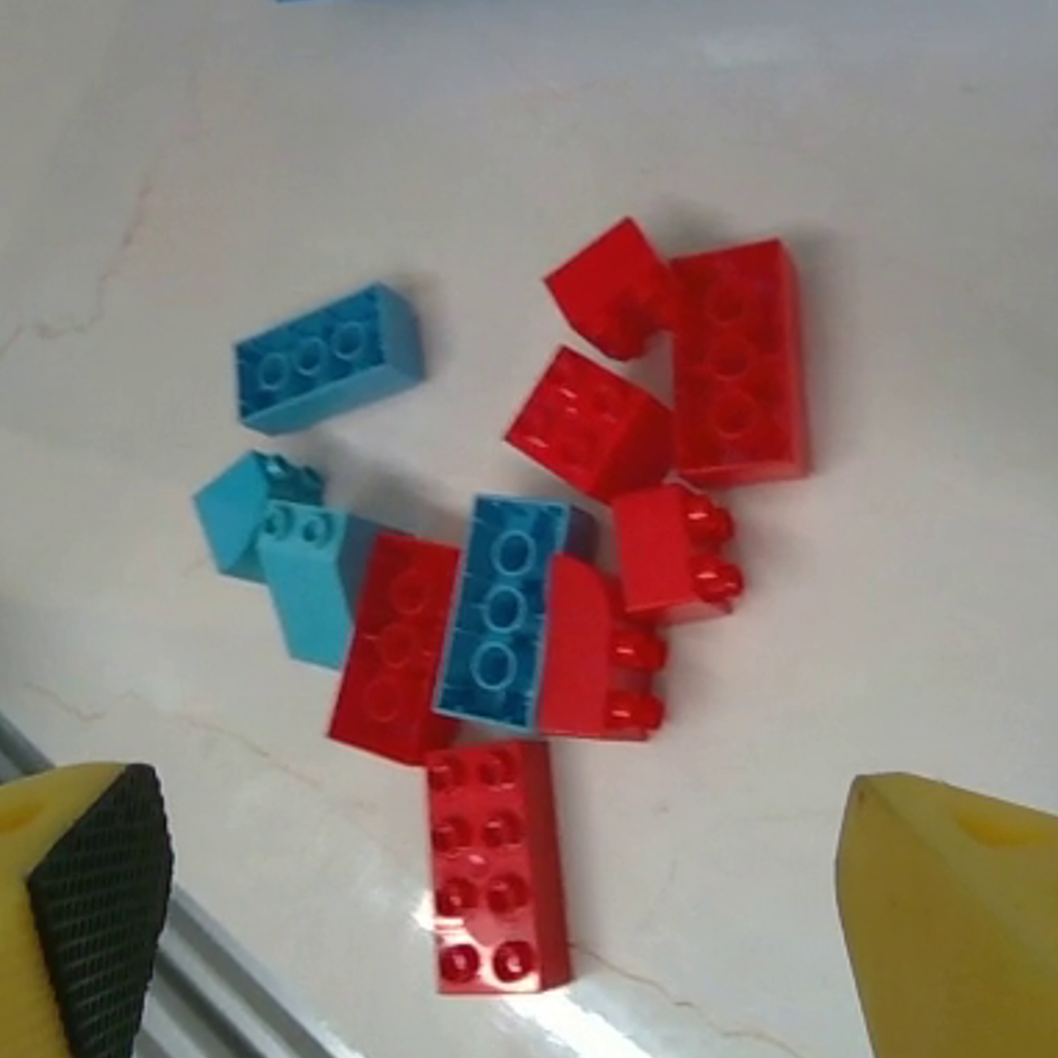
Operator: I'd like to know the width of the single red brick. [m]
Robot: 0.04 meters
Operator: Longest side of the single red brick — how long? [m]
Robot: 0.06 meters
